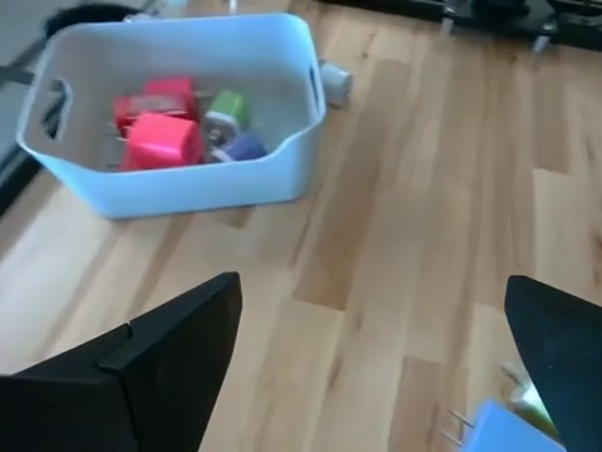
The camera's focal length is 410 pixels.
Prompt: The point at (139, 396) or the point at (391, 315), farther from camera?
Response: point at (391, 315)

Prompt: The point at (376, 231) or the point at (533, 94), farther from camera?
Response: point at (533, 94)

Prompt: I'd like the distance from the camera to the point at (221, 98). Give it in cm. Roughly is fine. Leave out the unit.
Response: 36

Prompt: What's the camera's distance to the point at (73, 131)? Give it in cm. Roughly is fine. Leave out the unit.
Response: 33

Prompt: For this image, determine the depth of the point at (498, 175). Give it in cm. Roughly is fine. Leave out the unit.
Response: 34

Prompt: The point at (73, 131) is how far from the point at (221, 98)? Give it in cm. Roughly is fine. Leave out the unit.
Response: 12

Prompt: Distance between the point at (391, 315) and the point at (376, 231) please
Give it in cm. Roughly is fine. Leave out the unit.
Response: 7

